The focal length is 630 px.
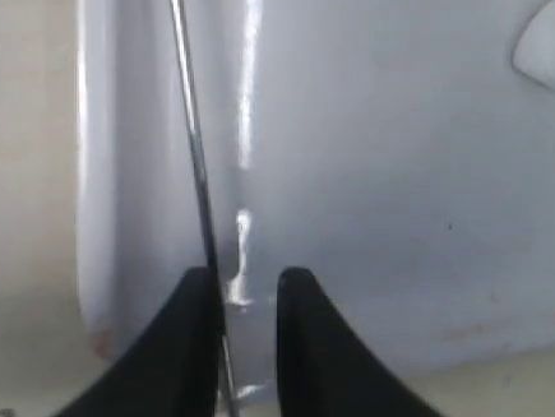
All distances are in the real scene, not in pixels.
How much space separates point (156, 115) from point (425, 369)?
0.10m

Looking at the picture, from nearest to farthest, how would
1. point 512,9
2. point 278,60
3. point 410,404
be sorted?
point 410,404, point 278,60, point 512,9

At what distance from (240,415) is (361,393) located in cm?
8.3

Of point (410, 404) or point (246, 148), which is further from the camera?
point (246, 148)

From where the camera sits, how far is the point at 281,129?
136 millimetres

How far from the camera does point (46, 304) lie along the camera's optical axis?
4.97 inches

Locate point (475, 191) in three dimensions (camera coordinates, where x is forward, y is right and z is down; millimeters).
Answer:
(163, 50, -4)

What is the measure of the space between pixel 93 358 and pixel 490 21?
119mm

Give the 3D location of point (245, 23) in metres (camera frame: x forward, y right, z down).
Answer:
(0.126, -0.006, -0.038)

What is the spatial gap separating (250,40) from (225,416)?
0.285 feet

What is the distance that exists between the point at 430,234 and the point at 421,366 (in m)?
0.03

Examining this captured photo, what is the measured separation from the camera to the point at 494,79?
0.16 m

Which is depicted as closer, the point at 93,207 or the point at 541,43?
the point at 93,207

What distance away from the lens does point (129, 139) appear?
11.7 centimetres

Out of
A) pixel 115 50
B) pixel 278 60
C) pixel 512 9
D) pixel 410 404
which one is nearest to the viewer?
pixel 410 404

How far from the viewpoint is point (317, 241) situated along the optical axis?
0.484 ft

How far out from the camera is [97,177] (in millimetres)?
115

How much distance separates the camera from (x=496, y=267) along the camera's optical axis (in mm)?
173

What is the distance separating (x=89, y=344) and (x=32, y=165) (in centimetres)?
3.9

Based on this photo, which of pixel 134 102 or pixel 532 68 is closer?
pixel 134 102

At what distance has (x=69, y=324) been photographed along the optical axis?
12.9cm

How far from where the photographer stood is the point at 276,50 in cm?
13.0

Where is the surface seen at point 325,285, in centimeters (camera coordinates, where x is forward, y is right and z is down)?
(15.1, 1.1, 1.8)
